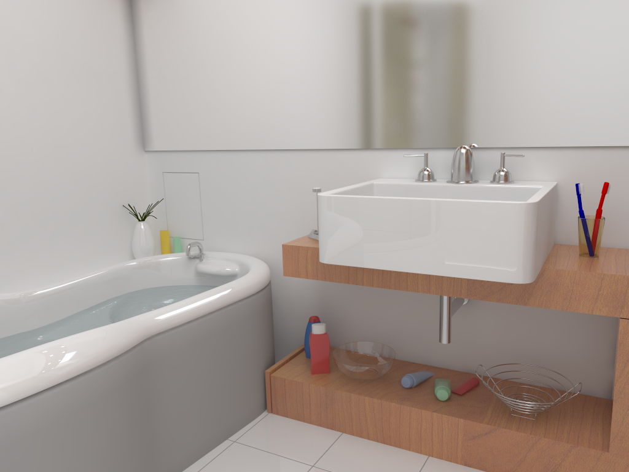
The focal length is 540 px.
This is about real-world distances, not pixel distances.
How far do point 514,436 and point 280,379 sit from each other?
0.88 m

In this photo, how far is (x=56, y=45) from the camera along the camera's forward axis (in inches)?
90.6

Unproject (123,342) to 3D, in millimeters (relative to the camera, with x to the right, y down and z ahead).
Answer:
(-522, 291, 1487)

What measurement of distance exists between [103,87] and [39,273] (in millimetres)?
891

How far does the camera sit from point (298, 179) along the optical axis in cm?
236

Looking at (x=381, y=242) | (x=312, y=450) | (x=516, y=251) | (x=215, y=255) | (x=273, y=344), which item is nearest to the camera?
(x=516, y=251)

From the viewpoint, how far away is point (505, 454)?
5.75ft

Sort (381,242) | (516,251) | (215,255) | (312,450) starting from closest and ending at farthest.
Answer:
(516,251) < (381,242) < (312,450) < (215,255)

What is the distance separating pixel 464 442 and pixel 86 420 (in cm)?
119

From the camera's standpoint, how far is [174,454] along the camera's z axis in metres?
1.81

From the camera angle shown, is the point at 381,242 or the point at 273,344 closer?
the point at 381,242

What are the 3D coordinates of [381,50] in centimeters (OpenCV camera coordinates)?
(25, -70, 207)

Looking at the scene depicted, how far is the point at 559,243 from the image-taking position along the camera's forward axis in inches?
74.4

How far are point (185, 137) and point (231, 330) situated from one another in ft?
3.52

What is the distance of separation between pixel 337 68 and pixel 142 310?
124 cm

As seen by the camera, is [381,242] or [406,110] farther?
[406,110]

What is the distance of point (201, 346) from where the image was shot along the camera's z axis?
6.15 ft

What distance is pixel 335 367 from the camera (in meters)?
2.22

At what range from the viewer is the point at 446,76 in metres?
1.96

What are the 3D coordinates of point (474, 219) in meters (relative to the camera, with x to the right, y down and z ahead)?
(0.43, -0.04, 1.47)

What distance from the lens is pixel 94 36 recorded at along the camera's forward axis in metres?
2.46

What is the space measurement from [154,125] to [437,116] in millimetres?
1425

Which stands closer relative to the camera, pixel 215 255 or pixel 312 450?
pixel 312 450
